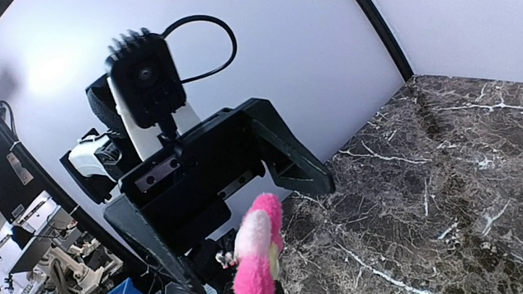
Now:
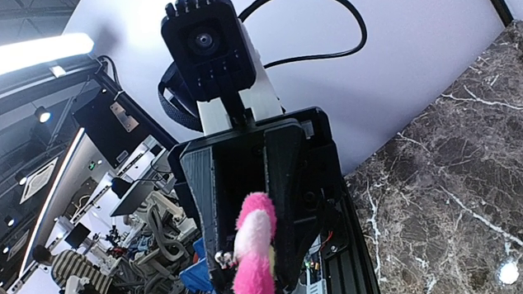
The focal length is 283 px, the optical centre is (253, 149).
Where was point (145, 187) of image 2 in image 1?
[43, 243]
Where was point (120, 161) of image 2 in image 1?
[15, 216]
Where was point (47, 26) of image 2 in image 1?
out of view
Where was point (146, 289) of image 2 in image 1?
out of view
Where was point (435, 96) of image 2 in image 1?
[332, 152]
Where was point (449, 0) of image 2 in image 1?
[350, 58]
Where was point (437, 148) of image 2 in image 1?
[334, 205]
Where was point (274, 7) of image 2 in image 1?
hidden
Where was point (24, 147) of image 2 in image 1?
out of view
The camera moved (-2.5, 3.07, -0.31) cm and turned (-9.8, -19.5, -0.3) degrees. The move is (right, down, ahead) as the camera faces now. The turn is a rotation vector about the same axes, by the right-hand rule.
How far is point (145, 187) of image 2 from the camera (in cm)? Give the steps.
In image 1: (43, 243)
Lens distortion: too large to triangulate
Estimated depth ≈ 100.9 cm
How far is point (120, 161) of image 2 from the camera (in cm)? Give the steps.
In image 1: (15, 216)
Lens distortion: too large to triangulate
Estimated depth ≈ 85.9 cm
